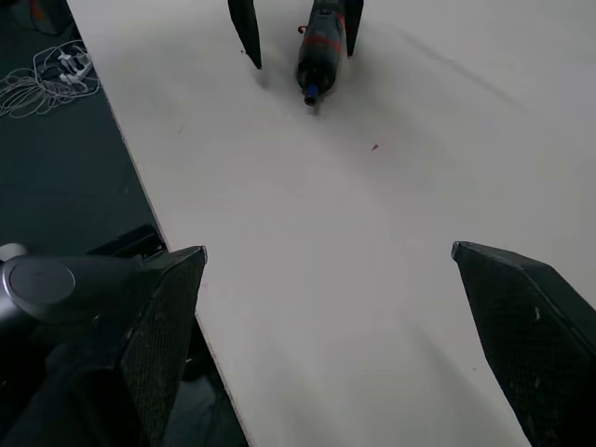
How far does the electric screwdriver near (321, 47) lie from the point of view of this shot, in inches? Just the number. 11.7
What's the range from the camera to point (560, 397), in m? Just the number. 0.061
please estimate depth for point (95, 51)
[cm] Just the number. 36.1
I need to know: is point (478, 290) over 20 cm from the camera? no
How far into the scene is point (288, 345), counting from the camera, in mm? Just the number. 201
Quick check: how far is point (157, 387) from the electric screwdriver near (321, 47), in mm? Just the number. 293
